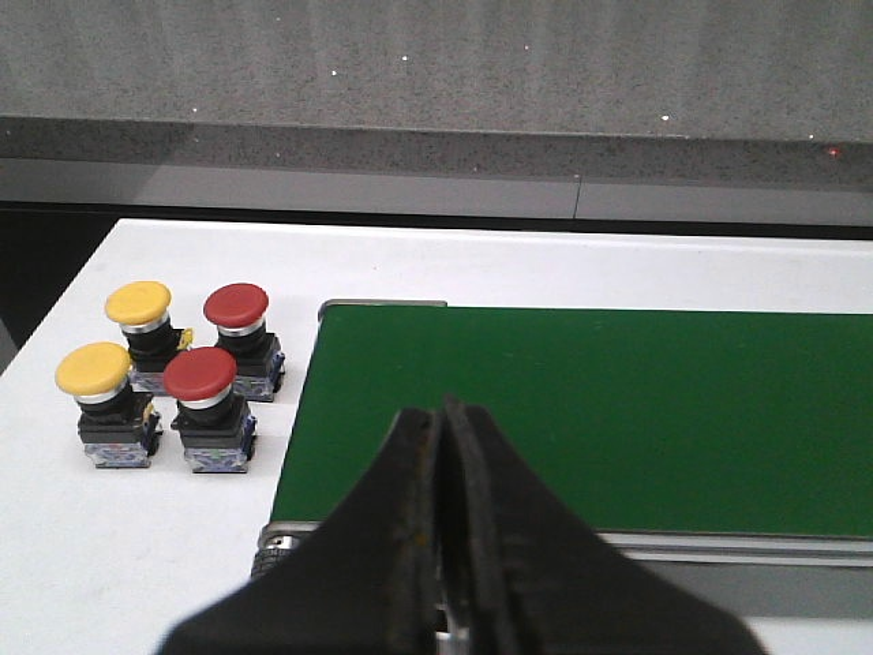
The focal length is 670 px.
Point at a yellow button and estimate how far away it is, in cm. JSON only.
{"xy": [92, 369], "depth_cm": 36.4}
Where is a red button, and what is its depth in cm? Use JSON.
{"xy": [198, 374], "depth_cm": 36.1}
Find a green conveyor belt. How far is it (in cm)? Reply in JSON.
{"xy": [669, 422], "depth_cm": 34.3}
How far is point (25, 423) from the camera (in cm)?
43.1
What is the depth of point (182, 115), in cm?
55.9
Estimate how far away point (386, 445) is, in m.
0.100
